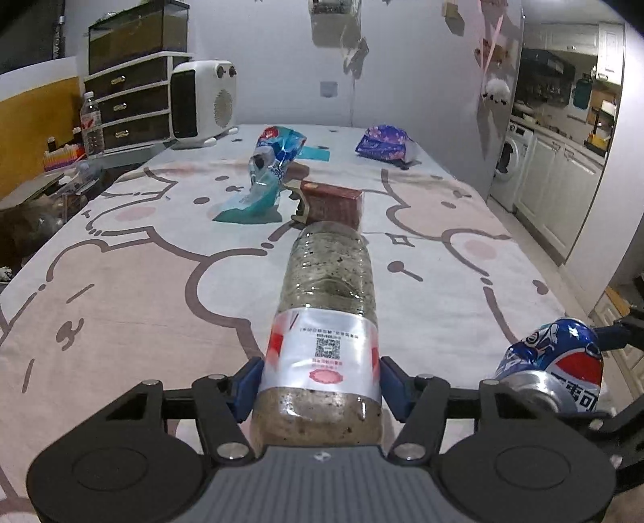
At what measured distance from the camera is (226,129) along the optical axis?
0.73 m

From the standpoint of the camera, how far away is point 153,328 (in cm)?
21.9

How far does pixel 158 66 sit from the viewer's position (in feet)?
1.89

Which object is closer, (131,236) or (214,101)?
(131,236)

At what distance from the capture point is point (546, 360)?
16.2 cm

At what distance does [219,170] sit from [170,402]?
1.649 feet

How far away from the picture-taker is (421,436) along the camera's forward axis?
2.51 inches

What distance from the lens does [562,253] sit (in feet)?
5.46

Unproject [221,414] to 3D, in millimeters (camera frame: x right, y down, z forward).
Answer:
(-28, 34, 76)

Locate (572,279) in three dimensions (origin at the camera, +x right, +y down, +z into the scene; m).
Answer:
(1.744, -0.106, 1.548)

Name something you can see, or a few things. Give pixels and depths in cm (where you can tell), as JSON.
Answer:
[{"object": "can", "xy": [555, 362], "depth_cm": 15.5}, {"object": "bear-print tablecloth", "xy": [120, 281], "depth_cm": 25.8}, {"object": "red carton", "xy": [332, 203], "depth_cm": 31.9}, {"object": "purple packet", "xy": [384, 143], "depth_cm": 57.4}, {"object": "clear plastic bottle", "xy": [325, 281]}, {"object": "white heater", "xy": [201, 105], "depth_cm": 58.1}]

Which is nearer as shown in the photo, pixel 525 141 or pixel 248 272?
pixel 248 272

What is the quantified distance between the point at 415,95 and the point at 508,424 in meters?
1.07

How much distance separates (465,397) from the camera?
0.09 m

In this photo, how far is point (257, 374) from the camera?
0.12 meters

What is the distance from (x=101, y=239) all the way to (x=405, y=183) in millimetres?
485

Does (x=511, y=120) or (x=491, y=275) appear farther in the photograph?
(x=511, y=120)

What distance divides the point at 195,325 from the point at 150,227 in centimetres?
20.2
